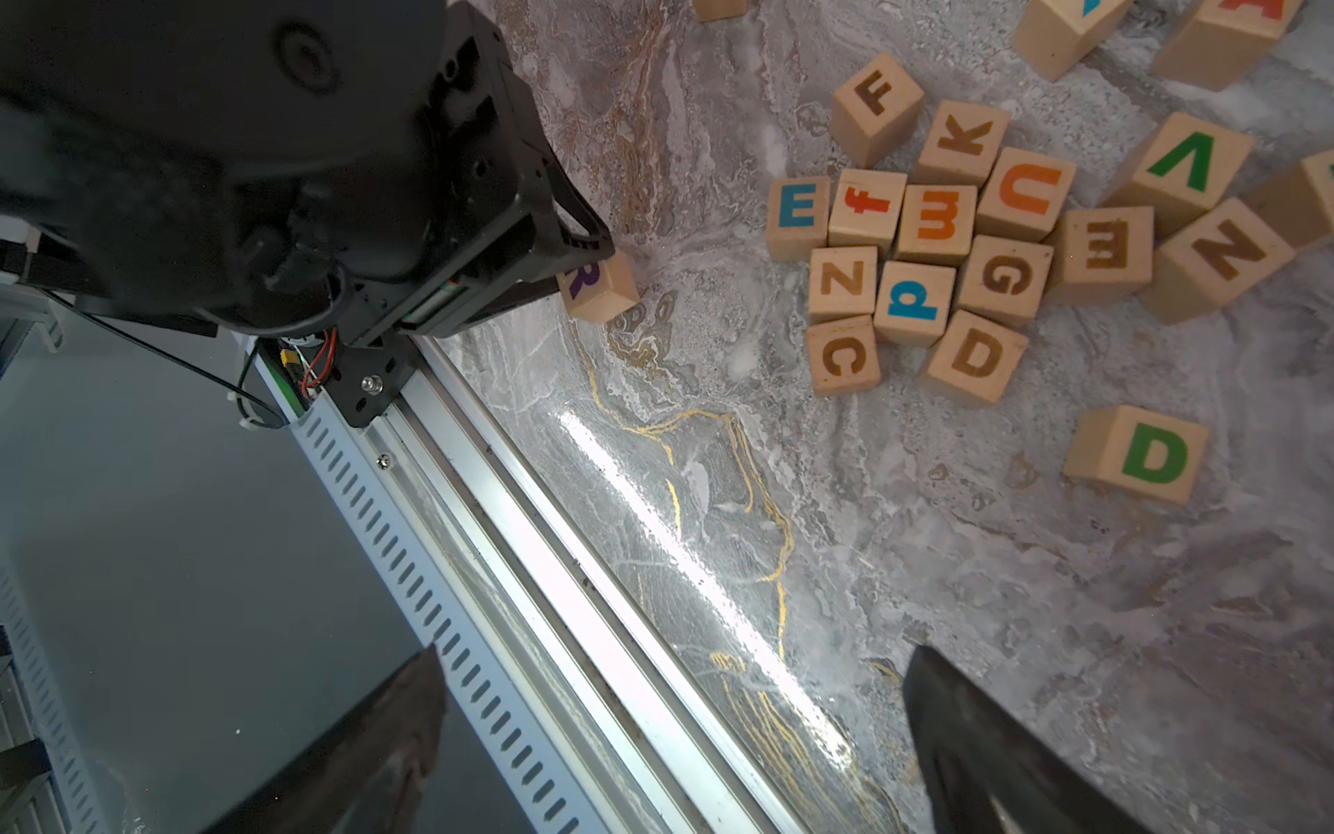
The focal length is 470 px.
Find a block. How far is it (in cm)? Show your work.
Position in the image: (1137, 450)
Edges: (1126, 489), (1146, 410)
Span in pixels = sqrt((1146 - 1126)**2 + (489 - 410)**2) = 81 px
Real span ~ 3.0 cm
Depth = focal length * real span / span in pixels = 470 * 3.0 / 81 = 17.4 cm
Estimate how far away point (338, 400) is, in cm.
33.4
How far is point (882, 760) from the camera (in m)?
0.225
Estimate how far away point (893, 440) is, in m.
0.235
